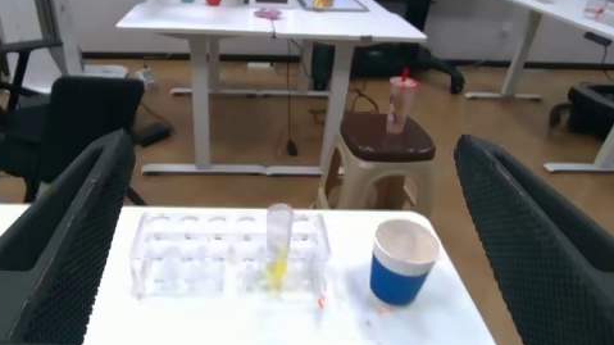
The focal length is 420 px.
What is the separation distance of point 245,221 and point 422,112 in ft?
7.81

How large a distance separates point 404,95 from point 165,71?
218.2 centimetres

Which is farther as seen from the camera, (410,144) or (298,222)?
(410,144)

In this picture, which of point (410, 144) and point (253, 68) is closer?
point (410, 144)

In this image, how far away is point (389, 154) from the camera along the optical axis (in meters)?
1.36

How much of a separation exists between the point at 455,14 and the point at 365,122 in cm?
228.0

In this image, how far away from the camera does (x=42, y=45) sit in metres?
1.41

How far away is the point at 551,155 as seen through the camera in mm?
2410

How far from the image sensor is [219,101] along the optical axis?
2.64m

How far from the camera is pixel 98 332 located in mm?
452

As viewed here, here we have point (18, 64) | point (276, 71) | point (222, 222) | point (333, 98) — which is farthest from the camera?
point (276, 71)

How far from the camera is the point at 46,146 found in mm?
1056

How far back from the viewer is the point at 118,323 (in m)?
0.47

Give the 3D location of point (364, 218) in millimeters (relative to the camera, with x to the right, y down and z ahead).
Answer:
(88, 72, 666)

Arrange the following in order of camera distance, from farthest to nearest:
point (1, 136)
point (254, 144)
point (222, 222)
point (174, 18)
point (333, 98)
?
point (254, 144), point (333, 98), point (174, 18), point (1, 136), point (222, 222)

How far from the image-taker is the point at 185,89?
2724 mm

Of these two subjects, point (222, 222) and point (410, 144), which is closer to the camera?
point (222, 222)

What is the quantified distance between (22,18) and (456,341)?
83.97 inches

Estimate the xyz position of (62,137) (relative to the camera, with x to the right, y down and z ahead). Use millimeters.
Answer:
(-667, -94, 1066)

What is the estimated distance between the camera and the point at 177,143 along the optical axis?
7.174 ft

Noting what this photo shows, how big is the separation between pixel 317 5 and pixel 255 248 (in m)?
1.59

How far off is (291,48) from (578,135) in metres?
2.03

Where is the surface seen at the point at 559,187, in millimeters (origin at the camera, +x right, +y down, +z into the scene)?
(1213, 73, 2137)
